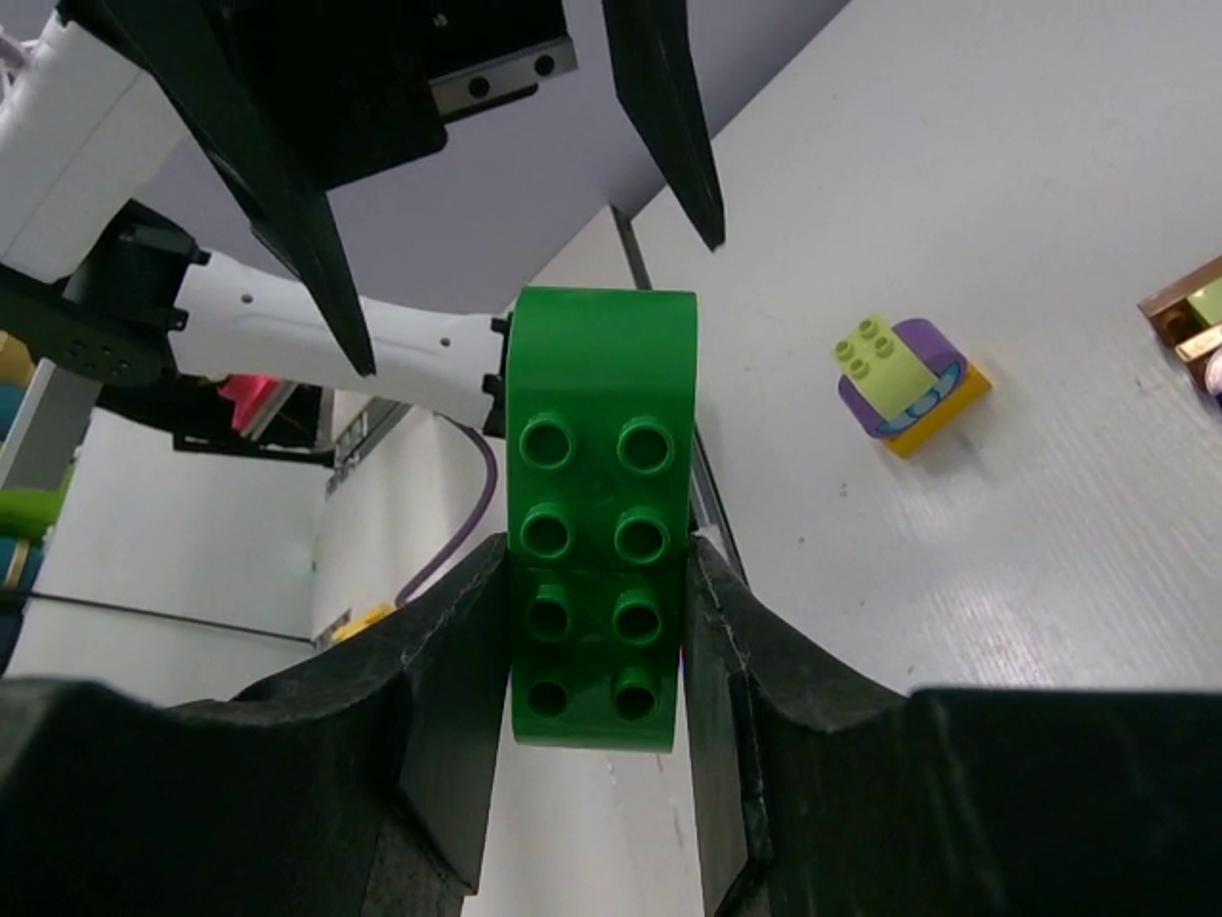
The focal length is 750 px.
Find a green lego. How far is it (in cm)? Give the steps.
Position in the image: (600, 371)
Endpoints: (586, 746), (604, 291)
Apparent span = √((604 - 586)² + (746 - 291)²) = 455 px
Physical span ≈ 8.2 cm
Distance = focal length · physical span / apparent span = 750 · 8.2 / 455 = 13.5 cm
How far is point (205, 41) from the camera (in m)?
0.155
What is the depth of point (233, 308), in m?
0.448
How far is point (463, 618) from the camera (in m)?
0.100
